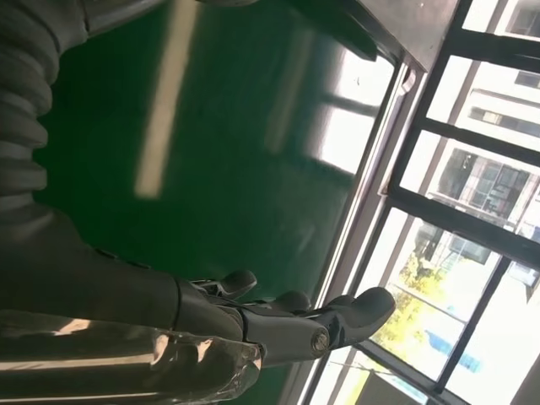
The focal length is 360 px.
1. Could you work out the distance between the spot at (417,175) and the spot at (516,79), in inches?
Around 34.7 inches
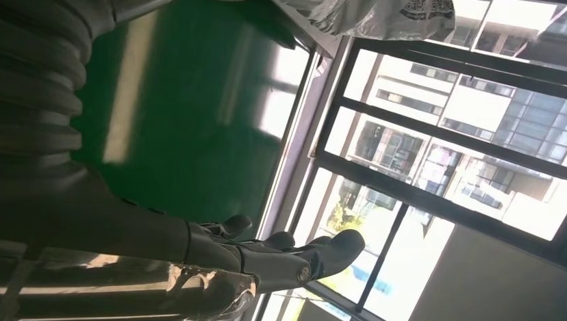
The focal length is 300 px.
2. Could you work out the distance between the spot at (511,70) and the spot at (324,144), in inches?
Around 60.9 inches
